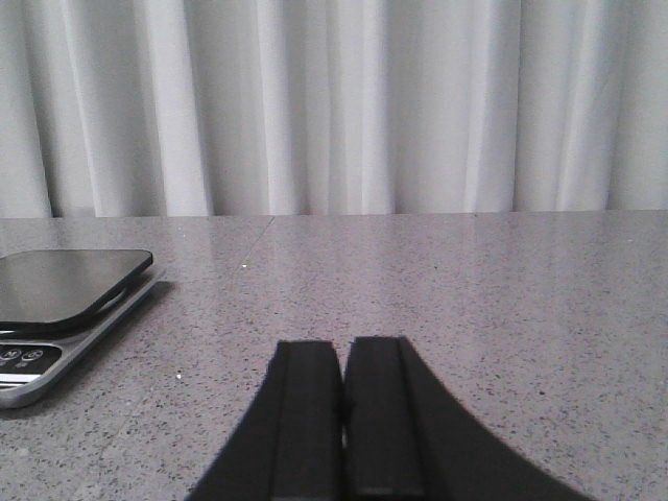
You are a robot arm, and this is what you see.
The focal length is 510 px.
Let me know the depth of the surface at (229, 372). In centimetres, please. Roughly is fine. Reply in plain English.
The surface at (229, 372) sits about 34 centimetres away.
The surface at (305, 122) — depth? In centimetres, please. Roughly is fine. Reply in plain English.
Close to 70 centimetres.
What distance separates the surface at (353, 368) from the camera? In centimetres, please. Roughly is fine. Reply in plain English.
10 centimetres or so.
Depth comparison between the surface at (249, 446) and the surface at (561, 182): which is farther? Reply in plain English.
The surface at (561, 182) lies farther out.
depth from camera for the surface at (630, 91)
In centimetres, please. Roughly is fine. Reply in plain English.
I'd say 66 centimetres.
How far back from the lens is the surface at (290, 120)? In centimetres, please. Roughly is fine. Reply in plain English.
70 centimetres, roughly.
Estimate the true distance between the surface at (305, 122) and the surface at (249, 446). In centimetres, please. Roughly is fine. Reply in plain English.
roughly 66 centimetres
